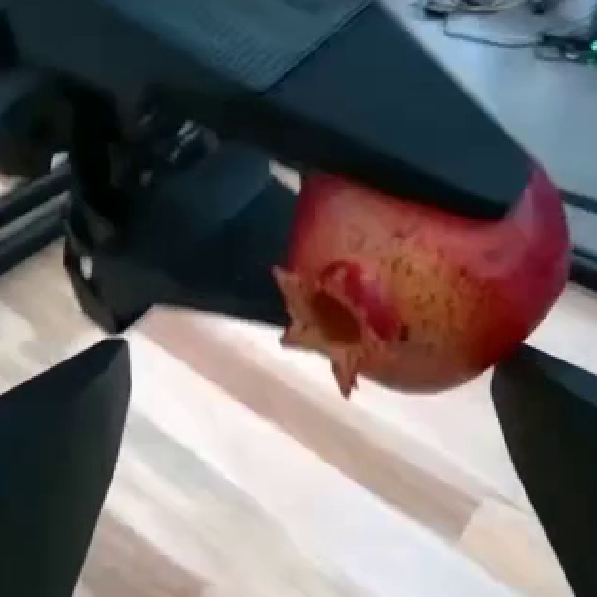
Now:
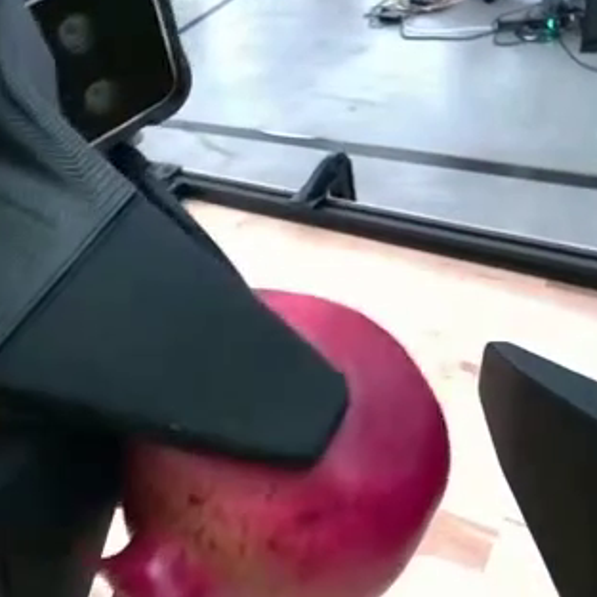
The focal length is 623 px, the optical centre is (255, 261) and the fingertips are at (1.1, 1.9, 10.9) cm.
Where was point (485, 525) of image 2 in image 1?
[467, 495]
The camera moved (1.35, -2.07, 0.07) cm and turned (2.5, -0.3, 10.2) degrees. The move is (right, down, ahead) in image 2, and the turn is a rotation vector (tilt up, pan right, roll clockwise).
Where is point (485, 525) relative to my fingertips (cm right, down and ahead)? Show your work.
Match in image 1: (467, 495)
Lens distortion: small
Corrected for the turn = (467, 495) rotated by (-2.5, 0.3, -10.2) degrees = (515, 484)
Disparity in y = 484 - 525 = -41 px
Pixels from centre = 484 - 261 = 223 px
Depth = (focal length × move down - pixels from centre × move ahead) / disparity = (623 × (-2.07) - 223 × 0.07) / (-41) = (-1289.61 - 15.61) / (-41) = -1305.22 / (-41) = 31.8 cm
Right of the camera = (x - centre x) × depth / focal length = (485 - 255) × 31.8 / 623 = 11.7 cm
Down from the camera = (y - centre y) × depth / focal length = (525 - 261) × 31.8 / 623 = 13.5 cm
Offset = (right, down, depth) - fingertips = (11.7, 13.5, 31.8) - (1.1, 1.9, 10.9) = (10.6, 11.6, 20.9) cm
Between the fingers? no
